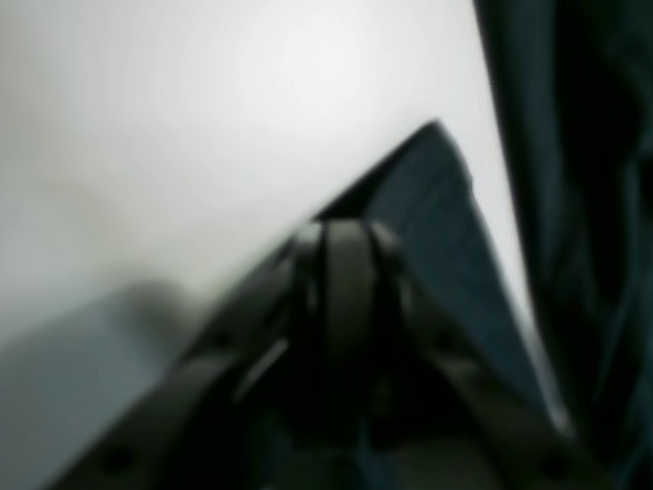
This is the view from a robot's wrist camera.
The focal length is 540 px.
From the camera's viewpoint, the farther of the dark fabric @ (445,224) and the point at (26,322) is the dark fabric @ (445,224).
